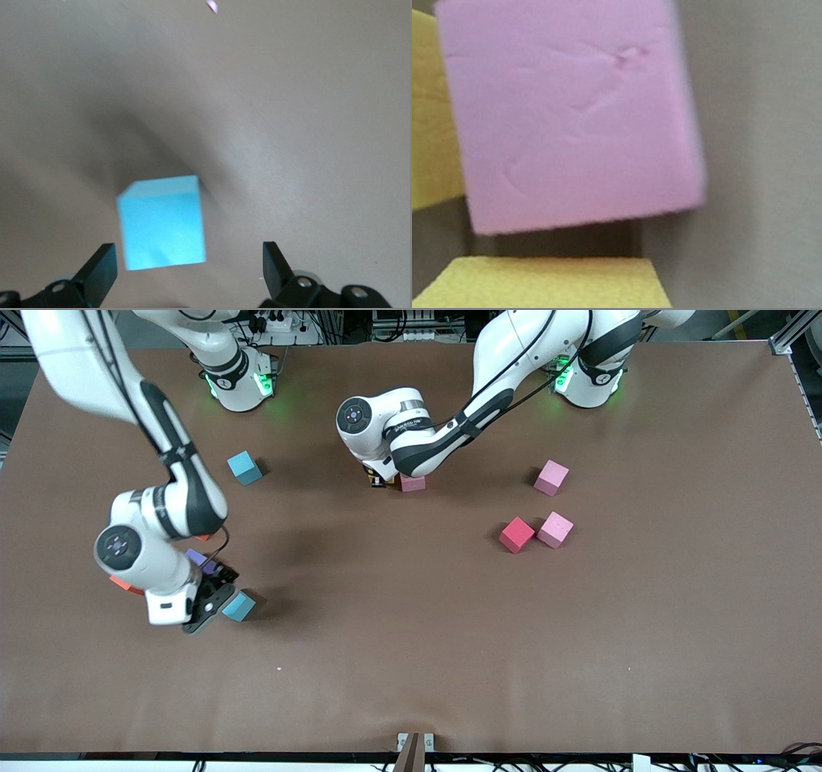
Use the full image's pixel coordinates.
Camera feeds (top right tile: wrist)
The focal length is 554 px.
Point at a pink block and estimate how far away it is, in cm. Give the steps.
Location: (572, 110)
Endpoints: (456, 119), (687, 75)
Size in the image = sqrt((687 - 456)^2 + (119 - 75)^2) = 235 px
Physical size: about 5.8 cm
Distance = focal length * physical size / size in the image = 554 * 5.8 / 235 = 13.7 cm
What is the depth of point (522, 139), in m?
0.137
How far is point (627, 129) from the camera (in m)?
0.131
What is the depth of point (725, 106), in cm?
18.5
